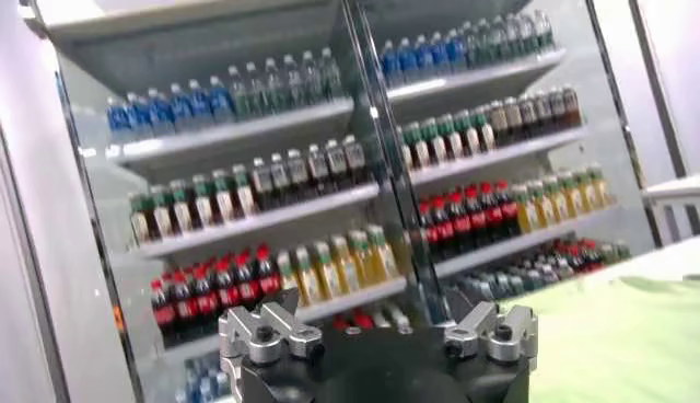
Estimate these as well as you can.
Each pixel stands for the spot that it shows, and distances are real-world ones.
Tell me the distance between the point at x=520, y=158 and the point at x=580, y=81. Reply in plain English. Just about 43 centimetres.
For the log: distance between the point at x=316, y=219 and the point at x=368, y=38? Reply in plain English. Estimated: 75 centimetres.
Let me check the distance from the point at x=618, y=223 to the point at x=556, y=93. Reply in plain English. Best guess: 62 centimetres.
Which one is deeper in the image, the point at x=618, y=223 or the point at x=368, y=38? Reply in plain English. Looks like the point at x=618, y=223.
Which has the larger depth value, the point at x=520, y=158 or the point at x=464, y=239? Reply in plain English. The point at x=520, y=158 is deeper.
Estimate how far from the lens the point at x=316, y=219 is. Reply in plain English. The depth is 159 centimetres.
